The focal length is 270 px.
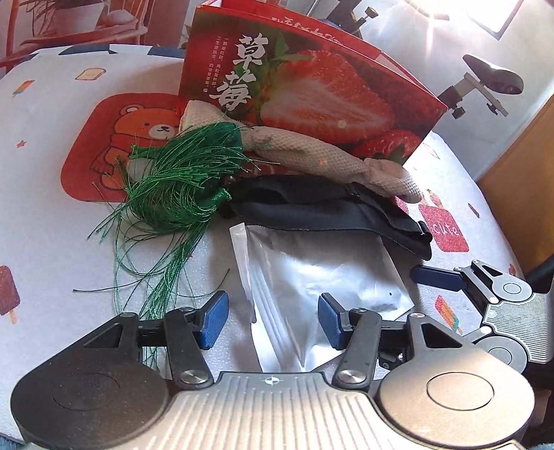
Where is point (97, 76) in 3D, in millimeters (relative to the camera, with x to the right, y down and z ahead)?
(-253, -215, 272)

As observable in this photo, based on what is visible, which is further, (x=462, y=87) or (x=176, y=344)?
(x=462, y=87)

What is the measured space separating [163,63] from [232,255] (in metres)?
0.350

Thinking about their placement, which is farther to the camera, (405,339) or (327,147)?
(327,147)

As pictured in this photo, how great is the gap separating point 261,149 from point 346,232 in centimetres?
11.2

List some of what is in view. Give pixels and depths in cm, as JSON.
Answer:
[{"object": "red strawberry box", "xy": [313, 96], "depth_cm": 25.8}, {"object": "tablecloth", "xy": [444, 231], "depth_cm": 32.5}]

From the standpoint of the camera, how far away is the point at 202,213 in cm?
17.9

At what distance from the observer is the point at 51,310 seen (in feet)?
0.383

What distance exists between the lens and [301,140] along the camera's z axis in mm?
244

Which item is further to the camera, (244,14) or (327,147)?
(327,147)

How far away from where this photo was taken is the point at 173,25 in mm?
599

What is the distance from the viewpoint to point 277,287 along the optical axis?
17.7 centimetres

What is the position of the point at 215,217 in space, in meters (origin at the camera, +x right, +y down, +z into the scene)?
(-0.047, -0.006, 0.205)

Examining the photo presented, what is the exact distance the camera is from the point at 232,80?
23.7 cm

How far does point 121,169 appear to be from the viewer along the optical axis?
0.199 m

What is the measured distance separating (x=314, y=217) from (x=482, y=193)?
0.600 m

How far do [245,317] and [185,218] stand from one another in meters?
0.079

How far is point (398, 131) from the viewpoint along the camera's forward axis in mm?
295
